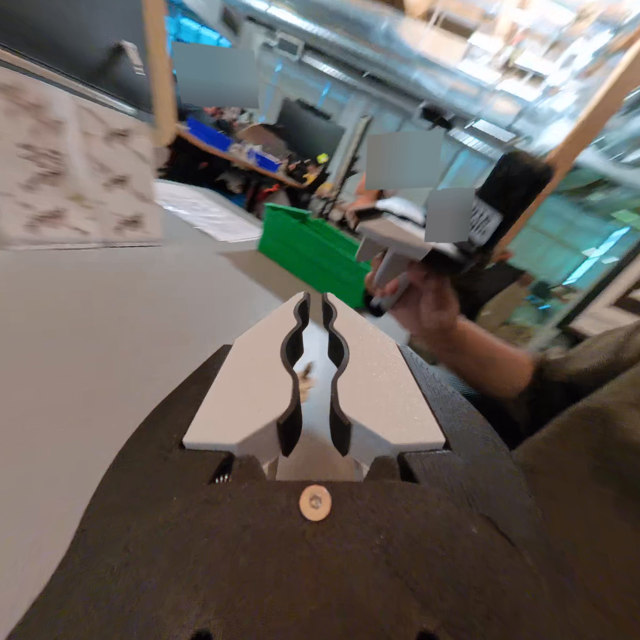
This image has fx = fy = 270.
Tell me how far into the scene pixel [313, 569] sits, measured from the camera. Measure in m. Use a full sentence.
The camera sees pixel [313, 569] at a depth of 0.042 m.
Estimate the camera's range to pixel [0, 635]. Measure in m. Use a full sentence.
Measured from the camera, pixel [0, 635] is 0.107 m away.
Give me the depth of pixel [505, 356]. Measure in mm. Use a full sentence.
Pixel [505, 356] has a depth from the camera of 366 mm.
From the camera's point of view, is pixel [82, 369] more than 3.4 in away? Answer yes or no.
Yes.
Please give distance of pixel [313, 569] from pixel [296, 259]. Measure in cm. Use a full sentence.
The distance separating pixel [313, 569] and pixel [296, 259] is roughly 56.2 cm.
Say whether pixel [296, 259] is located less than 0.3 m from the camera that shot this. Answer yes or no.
No.
